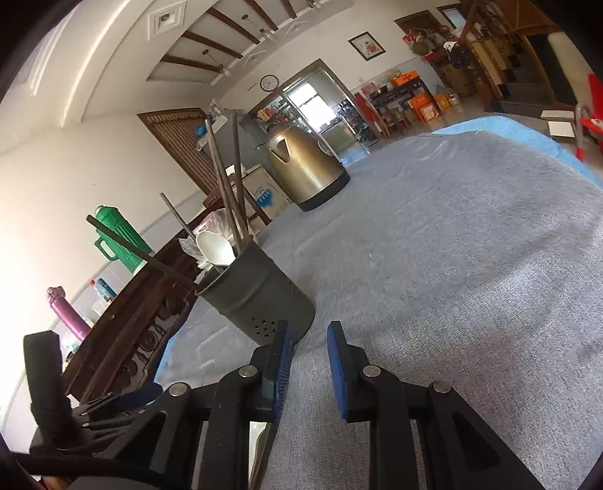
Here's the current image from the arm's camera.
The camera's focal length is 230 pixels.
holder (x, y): x=256, y=290
